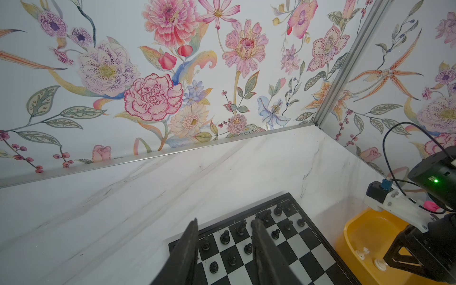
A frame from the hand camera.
gap fingertips the board at pixel (319, 267) ... 34.1 centimetres.
the black pawn at pixel (214, 266) left/right of gripper ... Left.
fingers to the black pawn at pixel (214, 266) forward along the gripper's pointing direction ... 9.9 centimetres.
